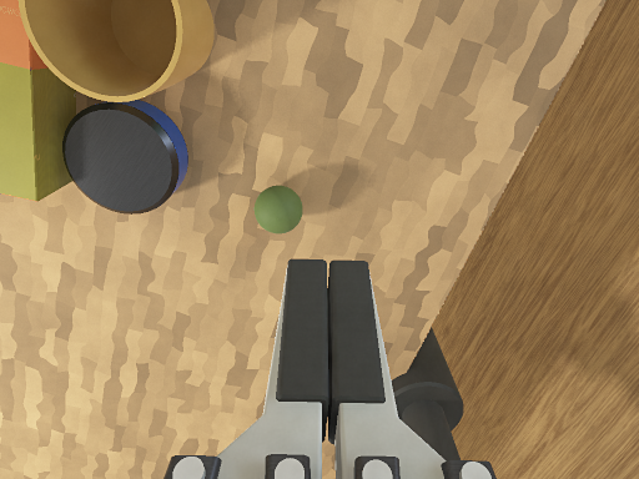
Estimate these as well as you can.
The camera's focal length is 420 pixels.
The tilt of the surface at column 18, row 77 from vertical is 90°.
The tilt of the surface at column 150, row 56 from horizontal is 0°.
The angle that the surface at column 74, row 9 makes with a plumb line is 2°.
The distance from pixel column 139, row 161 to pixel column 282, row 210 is 11.2 cm.
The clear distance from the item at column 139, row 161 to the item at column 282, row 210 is 6.1 cm.
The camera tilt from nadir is 26°.
